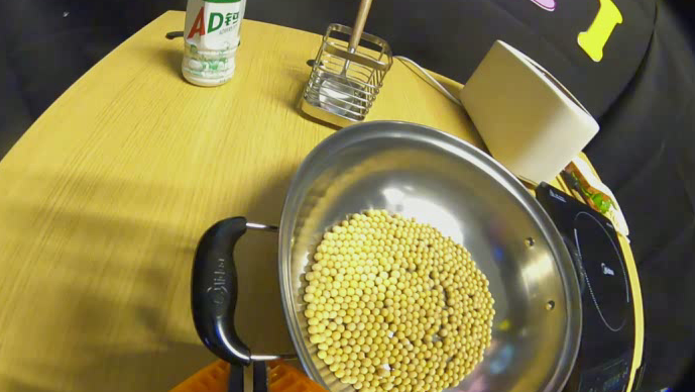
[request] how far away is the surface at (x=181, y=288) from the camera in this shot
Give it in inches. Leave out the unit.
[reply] 7.0
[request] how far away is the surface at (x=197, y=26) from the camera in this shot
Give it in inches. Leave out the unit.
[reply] 10.7
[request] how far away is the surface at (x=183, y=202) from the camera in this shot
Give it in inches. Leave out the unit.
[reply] 8.7
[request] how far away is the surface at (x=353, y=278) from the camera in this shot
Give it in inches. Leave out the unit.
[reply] 9.2
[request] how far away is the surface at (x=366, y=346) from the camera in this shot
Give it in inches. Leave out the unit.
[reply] 8.0
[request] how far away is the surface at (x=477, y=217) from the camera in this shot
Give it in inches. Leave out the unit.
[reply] 12.4
